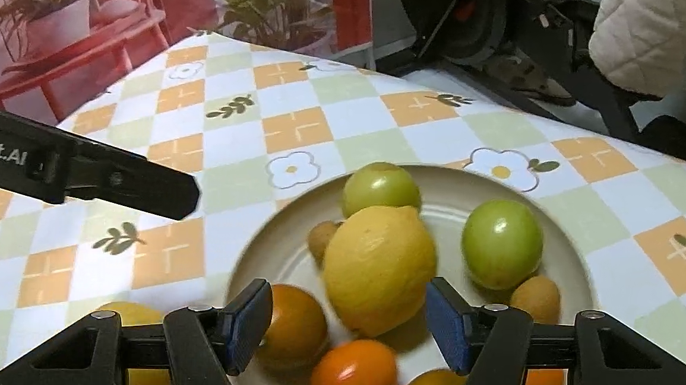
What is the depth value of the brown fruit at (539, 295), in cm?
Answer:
roughly 20.6 centimeters
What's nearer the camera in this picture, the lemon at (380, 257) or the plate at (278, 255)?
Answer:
the lemon
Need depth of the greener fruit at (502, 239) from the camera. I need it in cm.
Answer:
roughly 21.8 centimeters
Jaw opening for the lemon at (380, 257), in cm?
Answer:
roughly 5.6 centimeters
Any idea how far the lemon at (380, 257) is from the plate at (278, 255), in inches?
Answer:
roughly 3.5 inches
